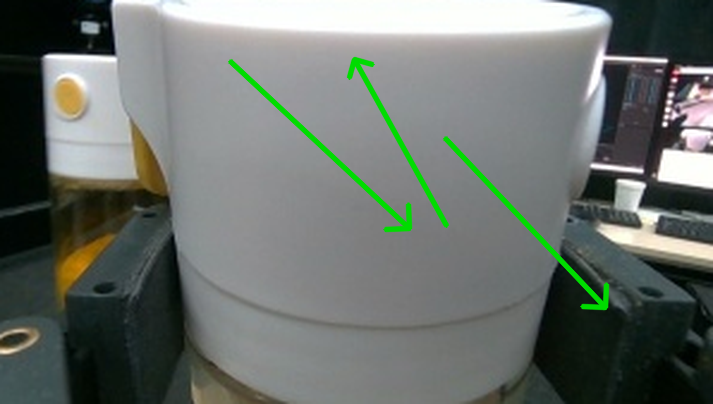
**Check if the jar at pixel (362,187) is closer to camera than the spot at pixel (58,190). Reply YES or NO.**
YES

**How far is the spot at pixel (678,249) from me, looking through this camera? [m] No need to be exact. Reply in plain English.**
That's 1.26 metres.

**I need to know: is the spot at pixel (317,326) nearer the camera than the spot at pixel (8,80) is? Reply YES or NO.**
YES

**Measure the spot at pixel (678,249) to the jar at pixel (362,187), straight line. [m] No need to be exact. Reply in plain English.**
Just about 1.41 metres.

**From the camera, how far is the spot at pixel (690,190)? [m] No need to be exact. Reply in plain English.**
1.51 metres or so.

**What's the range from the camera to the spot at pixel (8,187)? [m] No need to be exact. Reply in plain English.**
Estimated at 1.08 metres.

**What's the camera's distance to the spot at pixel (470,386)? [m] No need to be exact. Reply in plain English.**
About 0.07 metres from the camera.

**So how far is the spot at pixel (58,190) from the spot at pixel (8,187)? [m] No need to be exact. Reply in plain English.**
It comes to 1.11 metres.

